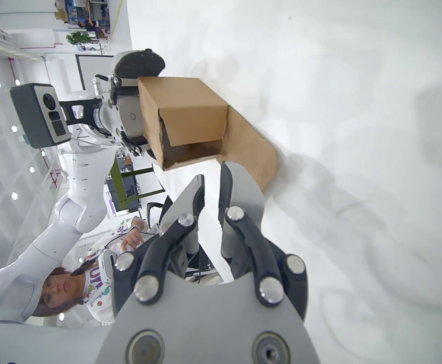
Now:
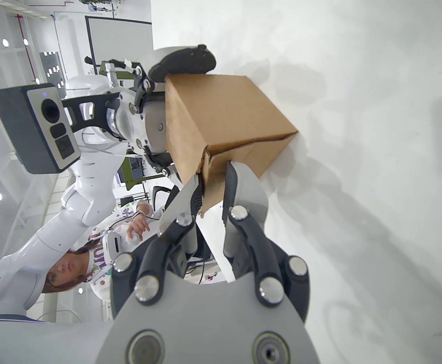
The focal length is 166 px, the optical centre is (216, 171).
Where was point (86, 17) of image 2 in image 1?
[76, 55]
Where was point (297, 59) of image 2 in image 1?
[217, 54]
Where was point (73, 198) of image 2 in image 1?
[66, 206]
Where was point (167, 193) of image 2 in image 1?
[160, 209]
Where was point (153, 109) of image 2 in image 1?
[125, 102]
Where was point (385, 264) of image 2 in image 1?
[290, 173]
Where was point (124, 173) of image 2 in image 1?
[117, 192]
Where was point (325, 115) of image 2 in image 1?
[237, 85]
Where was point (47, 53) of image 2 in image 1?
hidden
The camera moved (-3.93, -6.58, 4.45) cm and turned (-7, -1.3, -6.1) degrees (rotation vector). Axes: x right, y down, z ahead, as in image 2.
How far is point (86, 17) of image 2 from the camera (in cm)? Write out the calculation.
Match in image 1: (76, 55)
Lens distortion: too large to triangulate
Depth by eye ≈ 100.9 cm
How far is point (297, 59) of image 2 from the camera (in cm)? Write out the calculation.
Match in image 1: (217, 54)
Lens distortion: too large to triangulate
Depth by eye ≈ 11.7 cm
